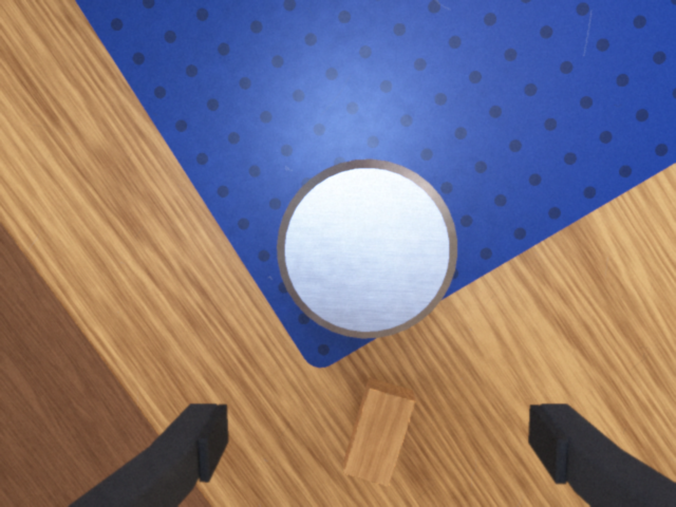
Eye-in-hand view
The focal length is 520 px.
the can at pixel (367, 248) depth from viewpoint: 8.3 inches.
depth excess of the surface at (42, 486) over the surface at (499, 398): 41.4 inches.
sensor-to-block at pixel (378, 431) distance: 12.5 inches.
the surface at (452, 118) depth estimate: 12.2 inches.
